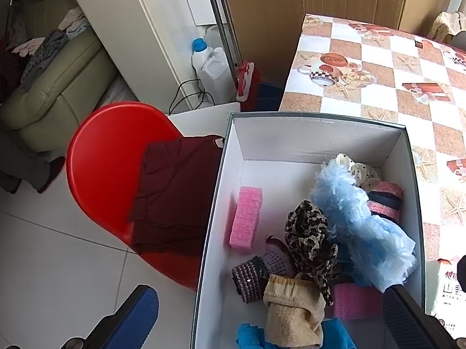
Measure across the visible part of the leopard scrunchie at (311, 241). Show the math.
Physical size: about 9.2 cm
Edge pixels: (296, 207), (332, 300)
Apparent size = sqrt((332 - 296)^2 + (300 - 207)^2) = 100 px
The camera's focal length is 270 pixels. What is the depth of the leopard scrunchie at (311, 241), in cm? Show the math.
Depth = focal length * physical size / apparent size = 270 * 9.2 / 100 = 24.8 cm
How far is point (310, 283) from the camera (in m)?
0.24
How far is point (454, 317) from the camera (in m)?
0.22
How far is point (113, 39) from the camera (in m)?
0.72
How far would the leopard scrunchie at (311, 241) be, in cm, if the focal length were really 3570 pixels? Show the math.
Depth = focal length * physical size / apparent size = 3570 * 9.2 / 100 = 328.4 cm
